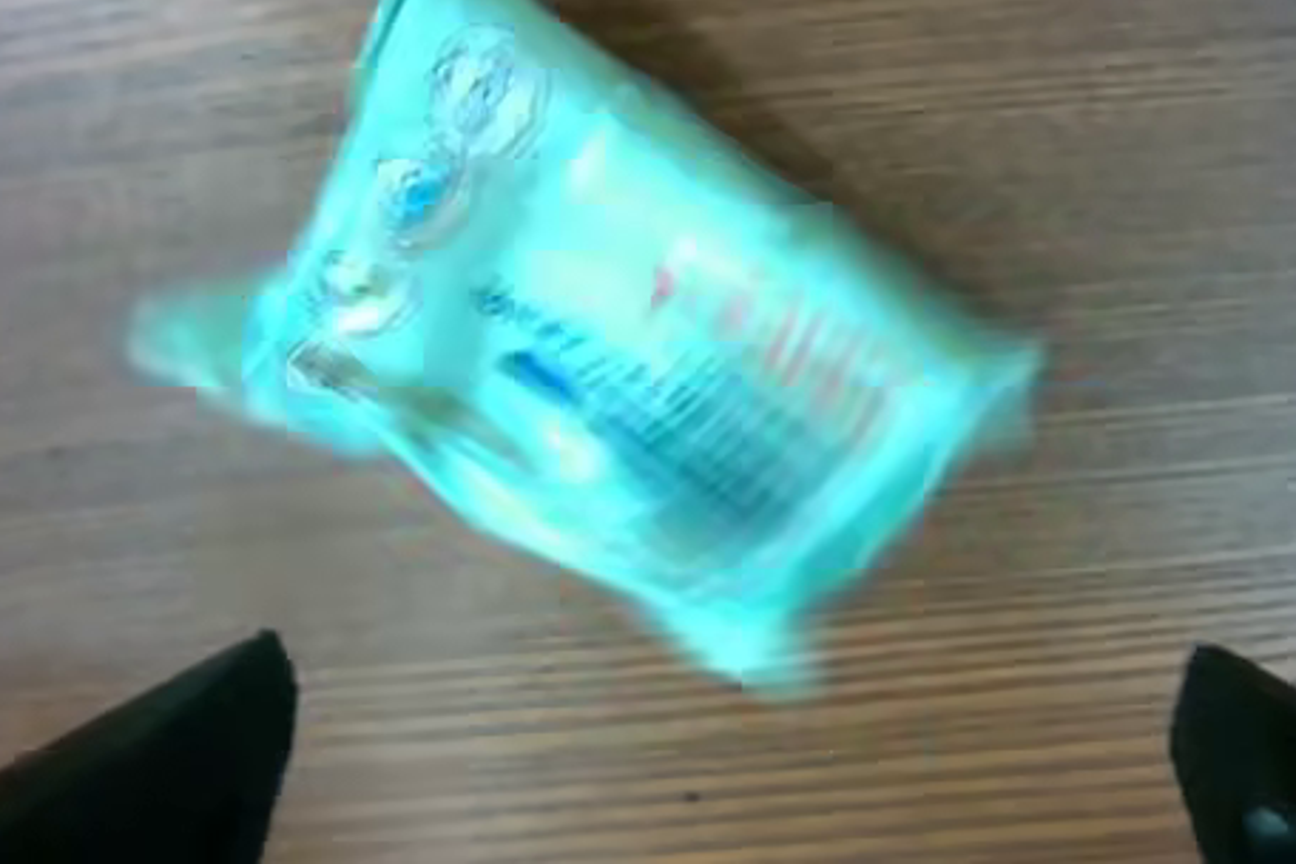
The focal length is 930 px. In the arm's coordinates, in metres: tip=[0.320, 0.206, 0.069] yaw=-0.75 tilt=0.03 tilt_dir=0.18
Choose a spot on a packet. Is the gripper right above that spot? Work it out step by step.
Packet: pixel (612, 382)
Going straight down, the gripper lands at: (727, 448)
Offset right in the picture ≈ -0.017 m
Offset up in the picture ≈ 0.011 m
Picture right, in the arm's axes = (cos(yaw), sin(yaw)) = (cos(-0.75), sin(-0.75)) = (0.732, -0.682)
Picture up, in the arm's axes = (-sin(yaw), cos(yaw)) = (0.682, 0.732)
Move = offset right · picture right + offset up · picture up = -0.017 · (0.732, -0.682) + 0.011 · (0.682, 0.732) = (-0.005, 0.020) m
Target = tip + move = (0.320, 0.206) + (-0.005, 0.020) = (0.315, 0.226) m
Distance to move = √((-0.005)² + 0.020²) = 0.021 m
Lined up (within 0.02 m)? 0.021 ≥ 0.02, so no
